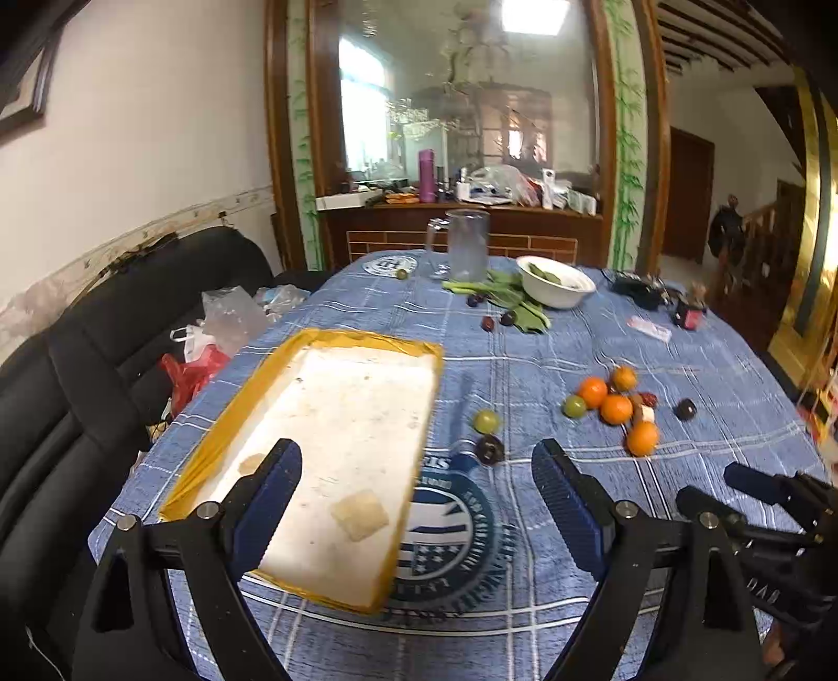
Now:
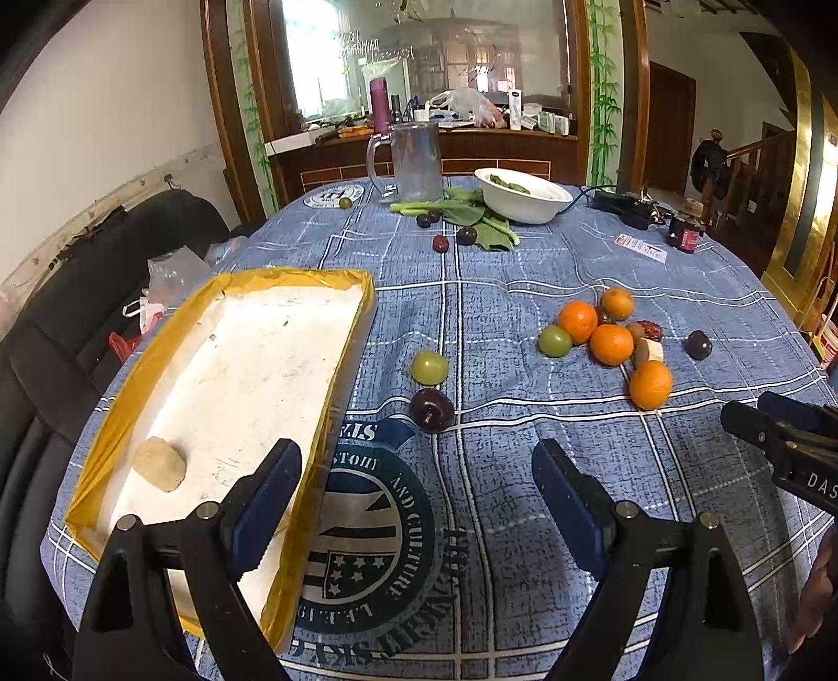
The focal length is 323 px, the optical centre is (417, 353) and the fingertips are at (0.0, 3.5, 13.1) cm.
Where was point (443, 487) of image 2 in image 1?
[498, 500]
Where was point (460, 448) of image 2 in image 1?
[508, 477]
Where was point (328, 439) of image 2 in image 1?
[415, 468]
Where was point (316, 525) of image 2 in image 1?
[406, 525]
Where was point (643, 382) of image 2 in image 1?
[637, 436]
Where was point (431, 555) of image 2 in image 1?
[492, 541]
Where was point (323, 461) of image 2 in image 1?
[416, 480]
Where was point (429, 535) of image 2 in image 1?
[491, 529]
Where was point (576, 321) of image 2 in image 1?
[591, 392]
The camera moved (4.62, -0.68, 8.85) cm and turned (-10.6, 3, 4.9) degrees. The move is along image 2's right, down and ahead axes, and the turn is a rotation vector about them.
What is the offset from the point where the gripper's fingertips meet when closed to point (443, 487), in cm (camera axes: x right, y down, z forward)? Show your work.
Match in image 1: (498, 500)
Lens distortion: too large to triangulate
Depth ≈ 16.5 cm
Right of the camera ≈ 1.4 cm
Down from the camera ≈ 7.3 cm
From the fingertips = (right, down, depth) - fingertips = (1.4, 7.3, 16.5) - (0.0, 3.5, 13.1) = (1.4, 3.8, 3.4) cm
Would the fingertips close on that exact spot? no
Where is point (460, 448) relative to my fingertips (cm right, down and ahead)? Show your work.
Match in image 1: (508, 477)
Lens distortion: too large to triangulate
Depth ≈ 18.8 cm
Right of the camera ≈ 2.6 cm
Down from the camera ≈ 5.8 cm
From the fingertips = (right, down, depth) - fingertips = (2.6, 5.8, 18.8) - (0.0, 3.5, 13.1) = (2.6, 2.3, 5.7) cm
Would the fingertips close on that exact spot? no
